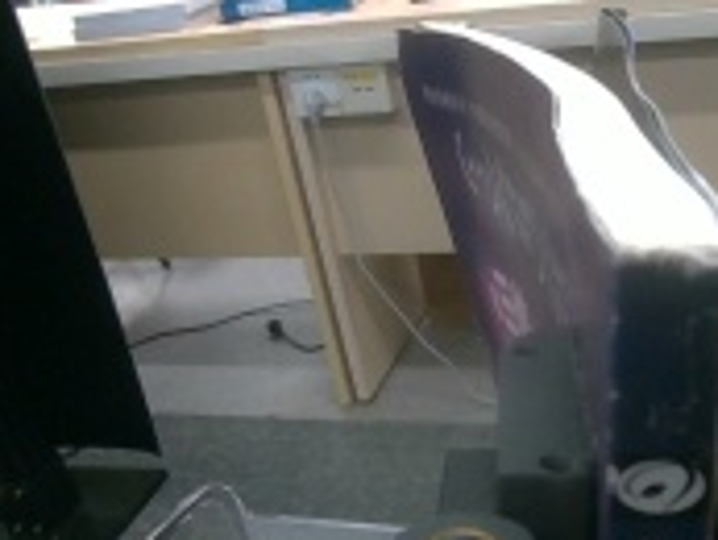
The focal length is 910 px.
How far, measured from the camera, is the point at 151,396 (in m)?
2.001

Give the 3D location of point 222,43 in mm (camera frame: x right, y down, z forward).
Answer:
(-210, -361, 1546)

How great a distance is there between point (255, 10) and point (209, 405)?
788 mm

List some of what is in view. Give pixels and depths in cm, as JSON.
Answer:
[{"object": "thick purple magazine", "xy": [661, 317], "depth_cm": 5.5}]

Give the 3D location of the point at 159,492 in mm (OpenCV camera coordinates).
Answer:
(-344, 396, 1660)

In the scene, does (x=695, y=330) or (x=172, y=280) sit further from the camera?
(x=172, y=280)

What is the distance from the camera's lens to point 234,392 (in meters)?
1.944

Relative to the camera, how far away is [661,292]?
5.4 centimetres

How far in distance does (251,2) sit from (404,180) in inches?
15.44

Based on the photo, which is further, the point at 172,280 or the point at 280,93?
the point at 172,280

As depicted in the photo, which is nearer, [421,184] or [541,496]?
[541,496]

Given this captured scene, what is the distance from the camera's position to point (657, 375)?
56 millimetres

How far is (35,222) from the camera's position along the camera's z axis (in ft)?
4.505

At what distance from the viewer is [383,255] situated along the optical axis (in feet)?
6.011

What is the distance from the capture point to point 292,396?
74.19 inches

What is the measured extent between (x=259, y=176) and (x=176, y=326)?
0.744 meters

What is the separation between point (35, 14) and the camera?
78.05 inches

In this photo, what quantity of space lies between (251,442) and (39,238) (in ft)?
1.918
